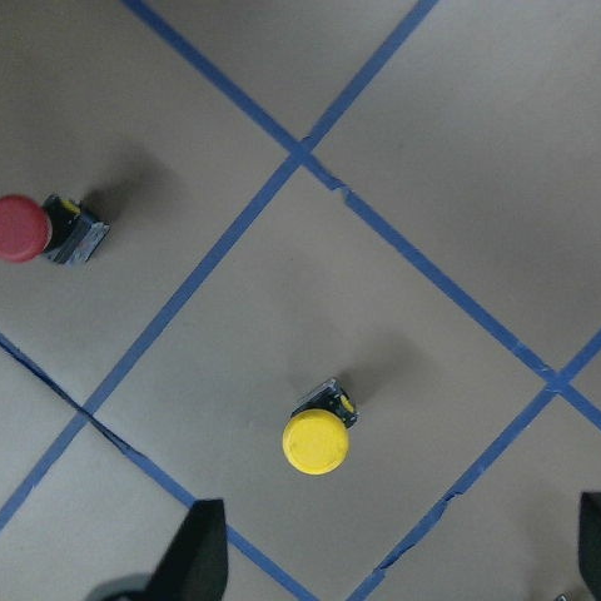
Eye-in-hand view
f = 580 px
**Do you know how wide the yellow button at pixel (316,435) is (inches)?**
1.5 inches

